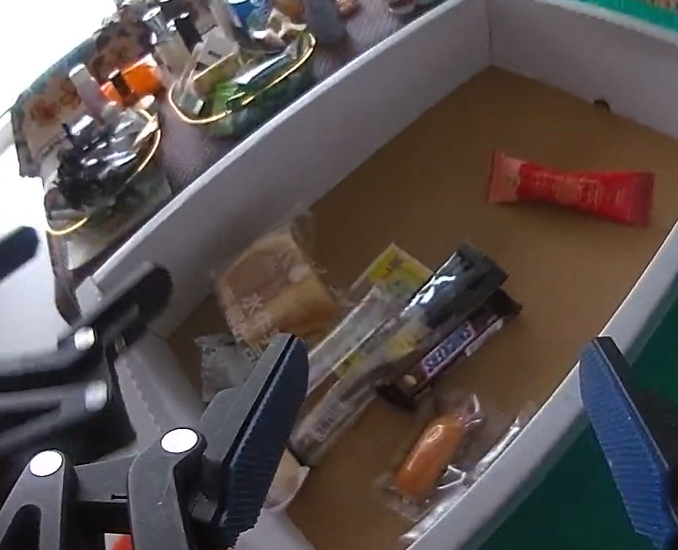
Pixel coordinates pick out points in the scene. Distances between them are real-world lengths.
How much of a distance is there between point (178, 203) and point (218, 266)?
0.074m

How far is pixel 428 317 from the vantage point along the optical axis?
0.324 metres

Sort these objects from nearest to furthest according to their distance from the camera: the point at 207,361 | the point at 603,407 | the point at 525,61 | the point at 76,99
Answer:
the point at 603,407 < the point at 207,361 < the point at 525,61 < the point at 76,99

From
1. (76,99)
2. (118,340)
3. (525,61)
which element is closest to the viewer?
(118,340)

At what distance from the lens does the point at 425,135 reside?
455 mm

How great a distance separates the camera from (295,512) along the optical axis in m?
0.310

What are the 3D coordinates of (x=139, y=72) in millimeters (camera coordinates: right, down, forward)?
(-402, -370, 838)

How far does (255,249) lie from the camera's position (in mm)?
376

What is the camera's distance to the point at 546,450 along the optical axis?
0.191 meters

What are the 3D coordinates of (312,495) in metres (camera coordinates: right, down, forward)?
(-0.024, 0.150, 0.312)

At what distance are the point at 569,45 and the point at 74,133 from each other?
78.3 cm

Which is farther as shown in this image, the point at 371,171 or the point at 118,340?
the point at 371,171

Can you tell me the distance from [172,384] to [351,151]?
10.22 inches

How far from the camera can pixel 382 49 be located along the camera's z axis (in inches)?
15.89

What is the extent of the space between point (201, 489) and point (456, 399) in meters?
0.257

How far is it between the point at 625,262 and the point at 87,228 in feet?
2.246

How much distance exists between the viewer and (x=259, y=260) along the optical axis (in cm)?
36.8

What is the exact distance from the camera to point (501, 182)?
375mm

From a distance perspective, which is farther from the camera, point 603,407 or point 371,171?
point 371,171

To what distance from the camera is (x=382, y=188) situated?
17.20 inches

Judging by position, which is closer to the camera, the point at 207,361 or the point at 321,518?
the point at 321,518

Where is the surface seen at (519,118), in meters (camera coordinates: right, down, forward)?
(0.170, -0.149, 0.427)

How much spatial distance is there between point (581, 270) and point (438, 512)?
20.0 cm
